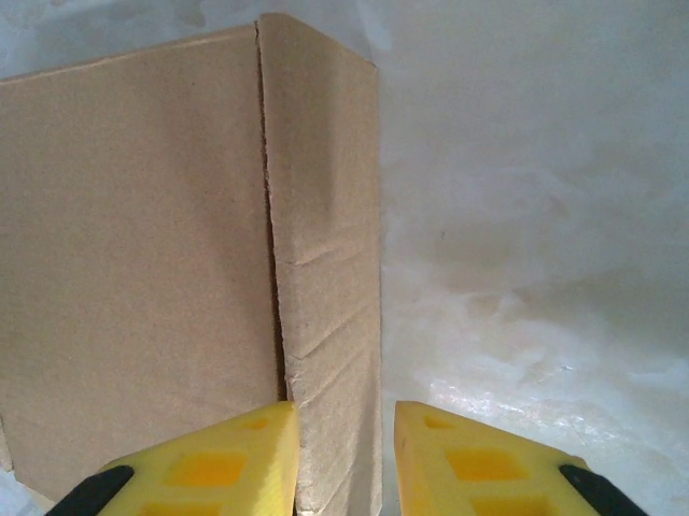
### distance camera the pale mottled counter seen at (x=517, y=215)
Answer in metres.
The depth is 0.112 m.

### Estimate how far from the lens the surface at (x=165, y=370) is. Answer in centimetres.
11.3 cm.

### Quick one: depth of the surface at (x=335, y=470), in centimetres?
About 10.8 cm from the camera.

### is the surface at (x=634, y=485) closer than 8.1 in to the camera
yes

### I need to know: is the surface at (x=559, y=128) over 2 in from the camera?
yes

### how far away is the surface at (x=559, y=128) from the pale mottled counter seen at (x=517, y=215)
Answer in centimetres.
Close to 2.3 cm.

